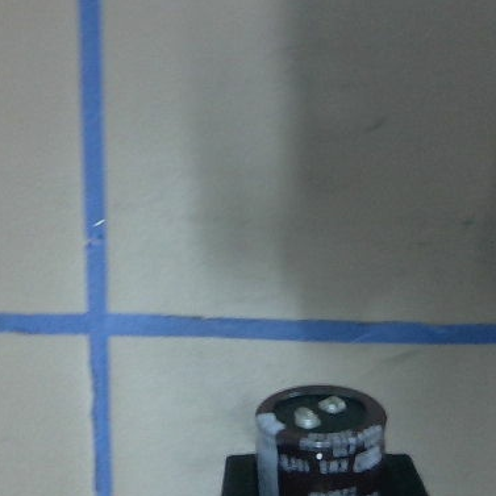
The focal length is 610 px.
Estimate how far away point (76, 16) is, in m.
0.263
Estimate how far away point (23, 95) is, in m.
0.270
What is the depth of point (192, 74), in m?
0.267
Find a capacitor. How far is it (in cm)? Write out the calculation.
Location: (320, 436)
Opposite edges: (259, 486), (380, 486)
Apparent span = 380 − 259 = 121 px
Physical span ≈ 2.7 cm
Distance = focal length × physical span / apparent span = 610 × 2.7 / 121 = 13.6 cm
